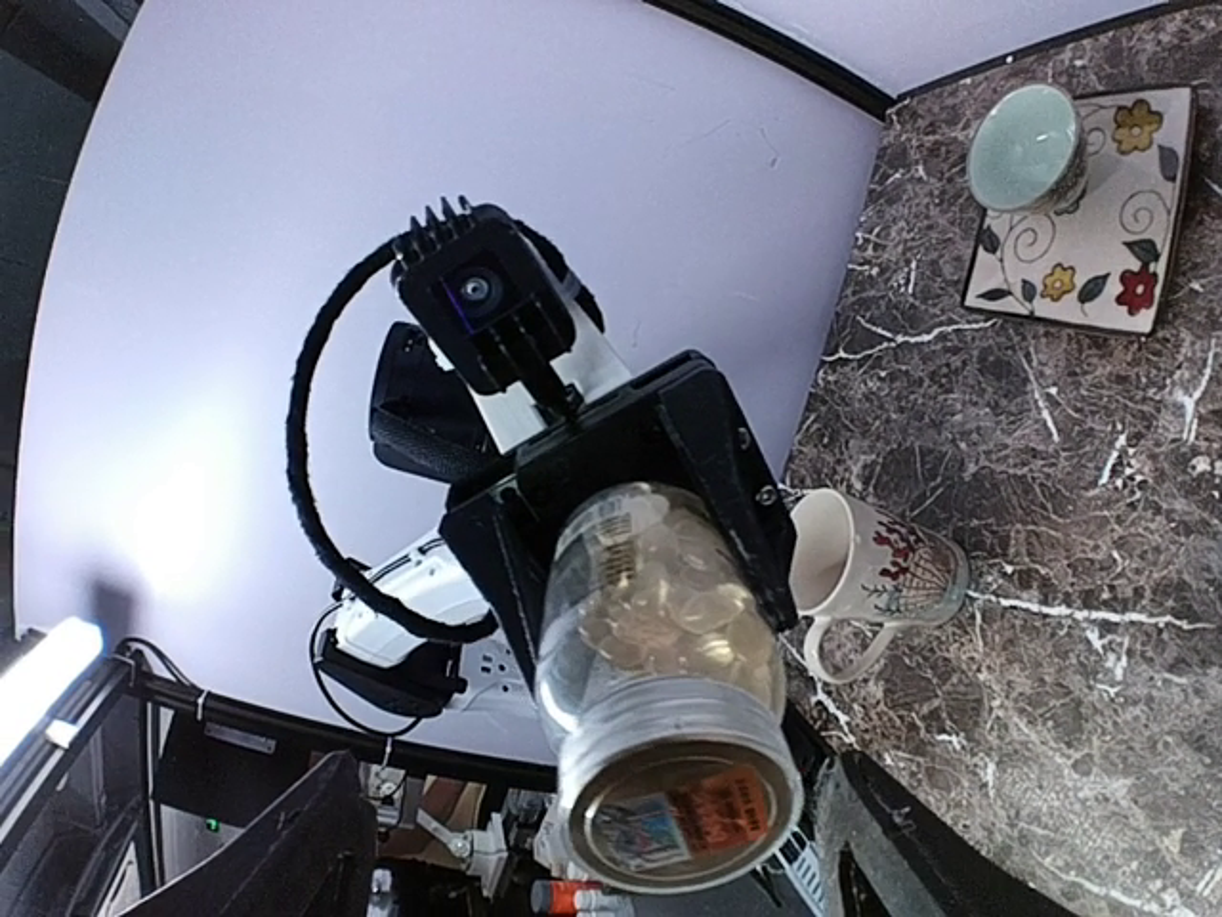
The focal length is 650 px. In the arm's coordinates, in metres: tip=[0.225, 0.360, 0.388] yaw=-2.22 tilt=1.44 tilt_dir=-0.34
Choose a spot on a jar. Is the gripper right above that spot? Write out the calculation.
Jar: at (659, 677)
Spot straight below the gripper: (595, 791)
Offset right in the image ≈ 0.010 m
Offset up in the image ≈ 0.018 m
Image right, in the arm's axes = (cos(yaw), sin(yaw)) = (cos(-2.22), sin(-2.22)) = (-0.605, -0.797)
Image up, in the arm's axes = (-sin(yaw), cos(yaw)) = (0.797, -0.605)
Move = offset right × image right + offset up × image up = 0.010 × (-0.605, -0.797) + 0.018 × (0.797, -0.605) = (0.008, -0.019) m
Target = tip + move = (0.225, 0.360) + (0.008, -0.019) = (0.233, 0.341) m
Length of the move = √(0.008² + (-0.019)²) = 0.021 m
Lined up (within 0.02 m)? 0.021 ≥ 0.02, so no
